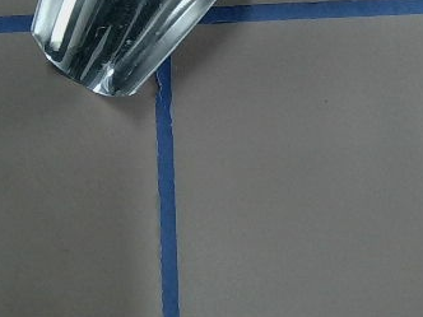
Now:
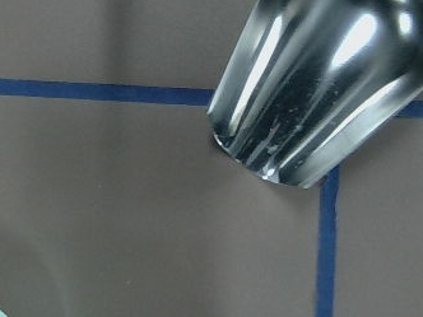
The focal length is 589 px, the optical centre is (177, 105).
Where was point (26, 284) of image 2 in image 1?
out of view
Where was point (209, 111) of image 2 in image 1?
[37, 30]
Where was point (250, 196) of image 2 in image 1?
[90, 113]
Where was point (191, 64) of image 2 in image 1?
out of view
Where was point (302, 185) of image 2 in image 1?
[129, 92]
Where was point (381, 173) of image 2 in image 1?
[210, 77]
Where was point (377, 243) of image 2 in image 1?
[212, 144]
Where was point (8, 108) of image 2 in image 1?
out of view
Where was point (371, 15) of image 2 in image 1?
out of view
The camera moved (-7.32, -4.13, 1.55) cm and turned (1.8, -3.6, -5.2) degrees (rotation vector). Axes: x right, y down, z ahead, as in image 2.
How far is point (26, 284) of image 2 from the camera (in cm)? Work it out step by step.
Match in image 1: out of view, so can't triangulate
Estimated depth ≈ 35.6 cm
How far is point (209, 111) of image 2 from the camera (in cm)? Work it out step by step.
Match in image 1: (37, 30)
Lens distortion: small
With the camera's turn undone = (37, 30) rotated by (-1.8, 3.6, 5.2) degrees = (82, 39)
Disparity in x = 82 - 209 = -127 px
Pixels from centre = 82 - 177 = -95 px
Depth = (focal length · move right - pixels from centre · move ahead) / disparity = (589 · (-7.32) - (-95) · 1.55) / (-127) = (-4311.48 - (-147.25)) / (-127) = -4164.23 / (-127) = 32.8 cm
